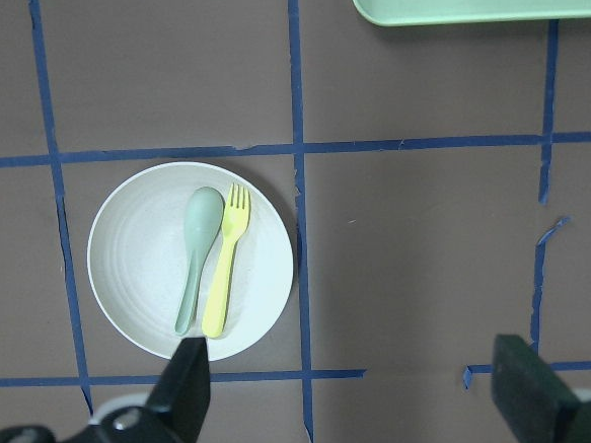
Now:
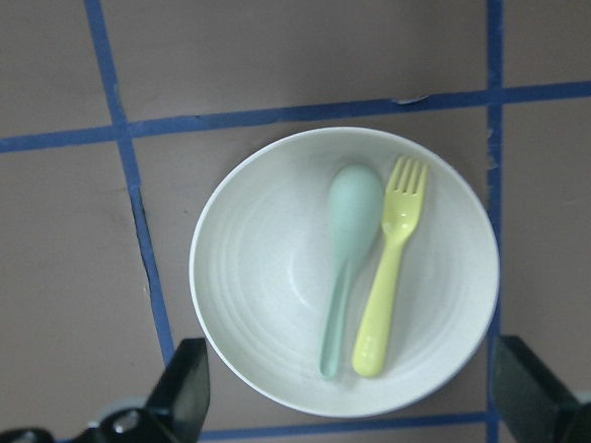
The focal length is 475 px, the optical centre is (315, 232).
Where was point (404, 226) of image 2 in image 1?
[237, 231]
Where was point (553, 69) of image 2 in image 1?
[332, 134]
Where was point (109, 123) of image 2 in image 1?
[47, 153]
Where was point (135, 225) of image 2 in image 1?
[58, 221]
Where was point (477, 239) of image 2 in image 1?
[283, 242]
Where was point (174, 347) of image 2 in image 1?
[79, 312]
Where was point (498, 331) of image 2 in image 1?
[308, 311]
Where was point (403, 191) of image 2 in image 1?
[236, 207]
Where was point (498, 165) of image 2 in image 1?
[301, 193]
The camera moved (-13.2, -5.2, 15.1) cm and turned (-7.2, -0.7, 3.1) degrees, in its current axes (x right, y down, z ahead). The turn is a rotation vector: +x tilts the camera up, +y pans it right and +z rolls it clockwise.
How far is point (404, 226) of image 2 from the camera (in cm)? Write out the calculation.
Match in image 1: (237, 231)
Lens distortion: small
Without the rotation = (237, 231) rotated by (7.2, 0.7, -3.1) degrees = (241, 175)
Parallax in x = 241 - 404 = -163 px
Pixels from centre = 241 - 315 = -74 px
Depth = (focal length × move right - pixels from centre × move ahead) / parallax = (475 × (-13.2) - (-74) × 15.1) / (-163) = (-6270 - (-1117.4)) / (-163) = -5152.6 / (-163) = 31.6 cm
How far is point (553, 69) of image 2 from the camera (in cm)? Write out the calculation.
Match in image 1: (332, 134)
Lens distortion: small
Without the rotation = (332, 134) rotated by (7.2, 0.7, -3.1) degrees = (331, 69)
Parallax in x = 331 - 553 = -222 px
Pixels from centre = 331 - 315 = 16 px
Depth = (focal length × move right - pixels from centre × move ahead) / parallax = (475 × (-13.2) - 16 × 15.1) / (-222) = (-6270 - 241.6) / (-222) = -6511.6 / (-222) = 29.3 cm
